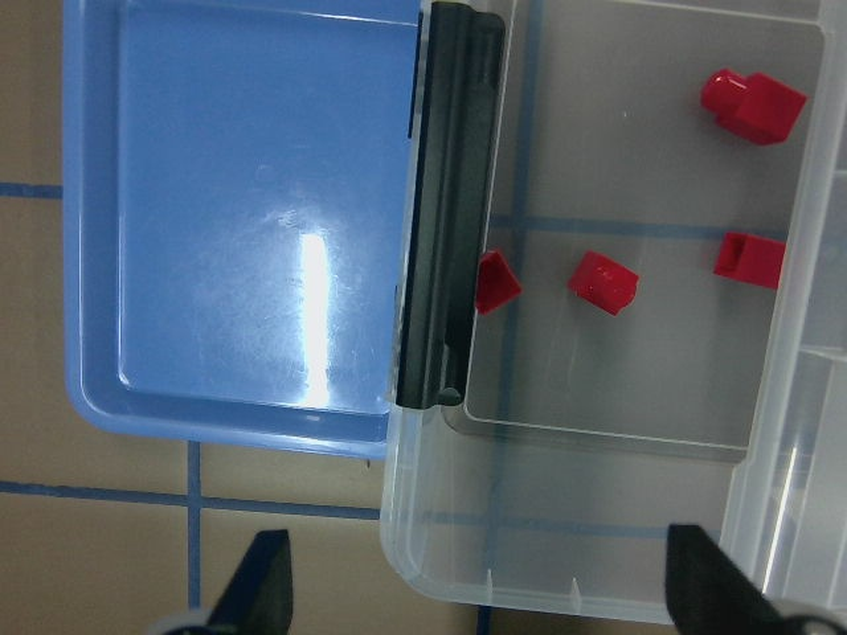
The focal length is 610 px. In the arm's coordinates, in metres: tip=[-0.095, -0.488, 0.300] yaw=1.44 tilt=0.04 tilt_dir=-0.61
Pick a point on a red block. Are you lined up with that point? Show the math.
Red block: pixel (760, 109)
Going straight down, the gripper lands at: (459, 399)
Gap right in the image ≈ 0.197 m
Gap up in the image ≈ 0.153 m
Image right, in the arm's axes = (cos(yaw), sin(yaw)) = (cos(1.44), sin(1.44)) = (0.130, 0.991)
Image up, in the arm's axes = (-sin(yaw), cos(yaw)) = (-0.991, 0.130)
Move = gap right × image right + gap up × image up = 0.197 × (0.130, 0.991) + 0.153 × (-0.991, 0.130) = (-0.126, 0.215) m
Goal = tip + move = (-0.095, -0.488) + (-0.126, 0.215) = (-0.221, -0.273) m
Distance to move = √((-0.126)² + 0.215²) = 0.249 m
Lined up (within 0.02 m)? 0.249 ≥ 0.02, so no
